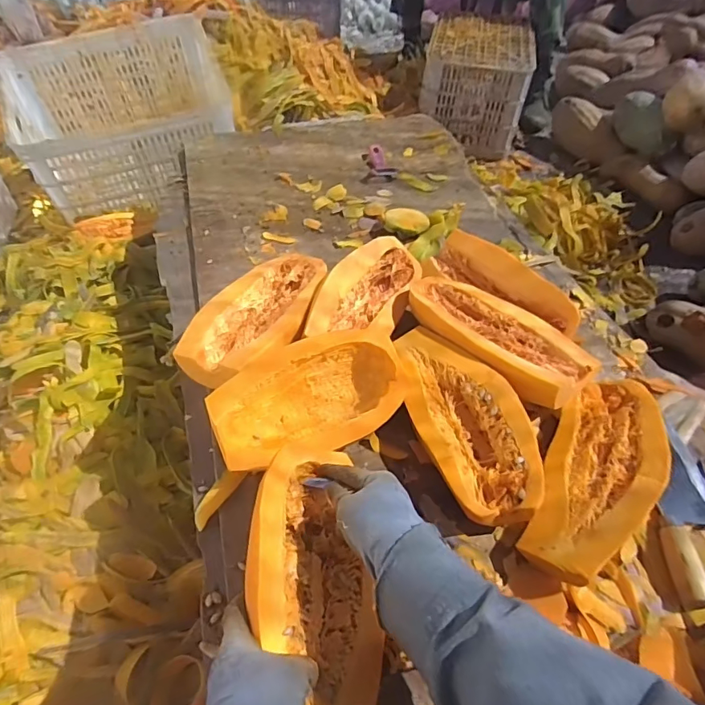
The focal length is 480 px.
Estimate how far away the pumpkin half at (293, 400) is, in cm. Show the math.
Opposite edges: (211, 429), (400, 367)
Real size ≈ 24.4 cm
Size in the image = √((400 - 211)² + (429 - 367)²) = 199 px
Distance from the camera = focal length × real size / size in the image = 480 × 24.4 / 199 = 58.9 cm
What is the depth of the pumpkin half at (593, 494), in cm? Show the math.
Opposite edges: (637, 381), (565, 581)
Real size ≈ 25.3 cm
Size in the image = √((637 - 565)² + (581 - 381)²) = 213 px
Distance from the camera = focal length × real size / size in the image = 480 × 25.3 / 213 = 57.0 cm
